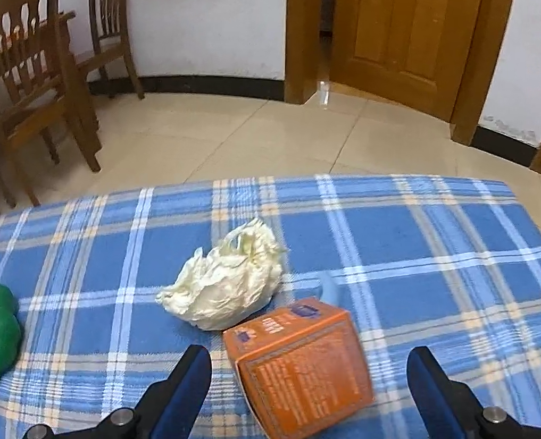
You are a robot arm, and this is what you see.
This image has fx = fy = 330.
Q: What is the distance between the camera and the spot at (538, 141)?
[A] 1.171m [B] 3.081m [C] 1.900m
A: A
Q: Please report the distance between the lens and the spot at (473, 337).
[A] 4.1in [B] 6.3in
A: B
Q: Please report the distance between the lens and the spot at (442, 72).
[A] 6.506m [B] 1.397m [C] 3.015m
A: B
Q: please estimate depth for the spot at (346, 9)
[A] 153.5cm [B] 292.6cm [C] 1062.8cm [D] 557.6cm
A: A
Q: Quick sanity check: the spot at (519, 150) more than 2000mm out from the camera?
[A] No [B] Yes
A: A
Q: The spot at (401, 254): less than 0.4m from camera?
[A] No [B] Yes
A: B
